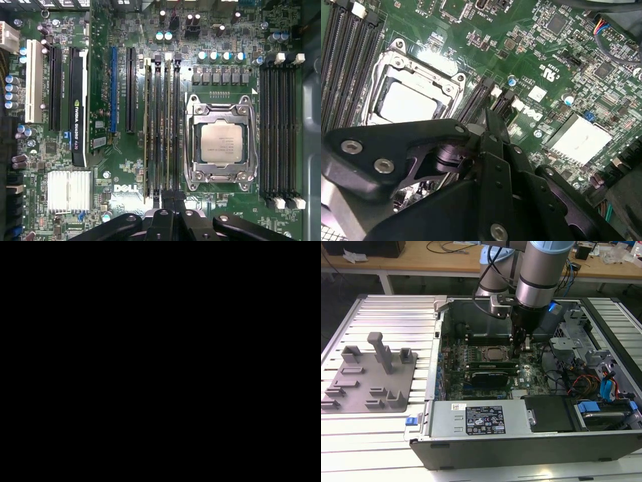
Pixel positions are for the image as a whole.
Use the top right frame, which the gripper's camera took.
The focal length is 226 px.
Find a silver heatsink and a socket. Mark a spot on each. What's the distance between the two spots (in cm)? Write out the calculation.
Silver heatsink: pixel (576, 139), depth ≈ 21.6 cm
Socket: pixel (412, 97), depth ≈ 19.7 cm
Gap across the image ≈ 15.7 cm
Depth gap = 21.6 − 19.7 = 1.9 cm
Straight-line distance = √(gap across the image² + depth gap²) = √(15.7² + 1.9²) = 15.8 cm
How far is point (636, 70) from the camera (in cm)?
19.0
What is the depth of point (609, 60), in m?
0.19
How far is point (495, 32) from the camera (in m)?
0.18
